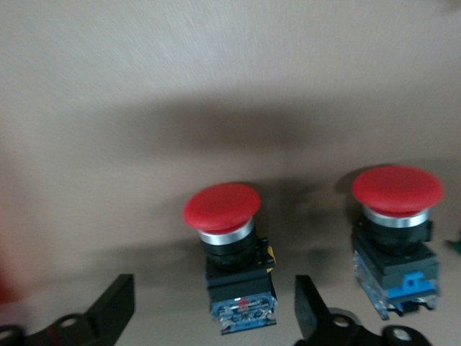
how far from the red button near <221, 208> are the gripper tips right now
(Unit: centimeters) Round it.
It's 5cm.
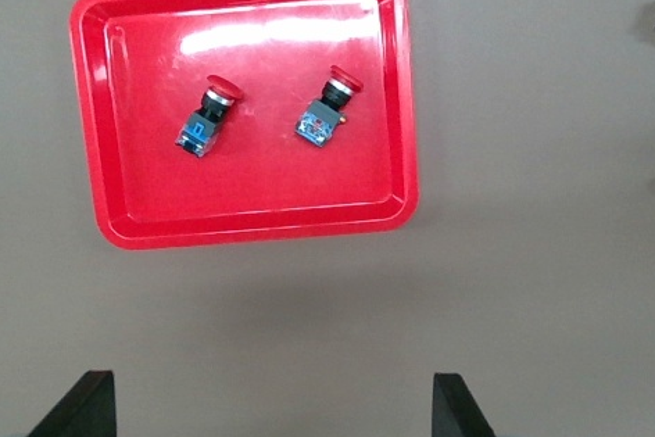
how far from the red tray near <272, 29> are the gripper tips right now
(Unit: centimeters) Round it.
It's 44cm.
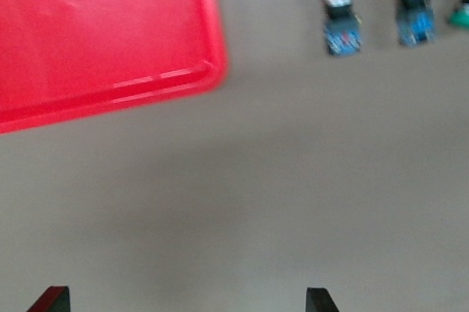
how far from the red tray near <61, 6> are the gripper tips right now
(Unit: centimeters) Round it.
It's 42cm.
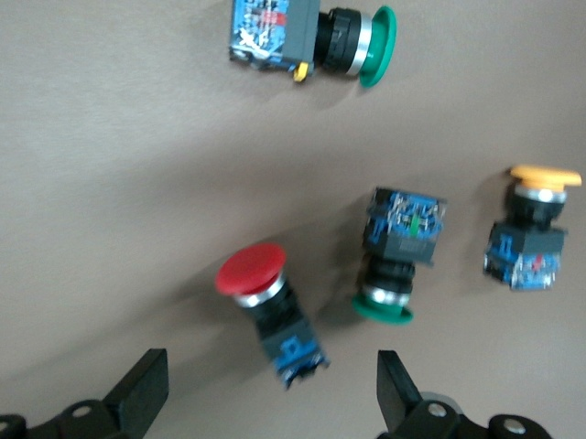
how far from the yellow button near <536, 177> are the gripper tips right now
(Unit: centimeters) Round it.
It's 20cm.
